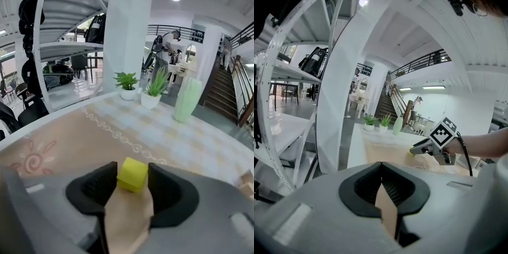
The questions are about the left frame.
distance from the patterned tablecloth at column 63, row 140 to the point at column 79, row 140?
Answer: 3.4cm
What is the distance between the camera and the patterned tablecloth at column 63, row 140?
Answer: 14.8cm
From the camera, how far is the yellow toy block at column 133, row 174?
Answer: 9.4cm
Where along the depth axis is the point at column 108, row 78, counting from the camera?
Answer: 59.7cm
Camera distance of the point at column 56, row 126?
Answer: 17.2cm
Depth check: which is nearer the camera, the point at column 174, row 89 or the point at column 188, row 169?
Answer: the point at column 188, row 169
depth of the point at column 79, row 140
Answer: 15.3cm
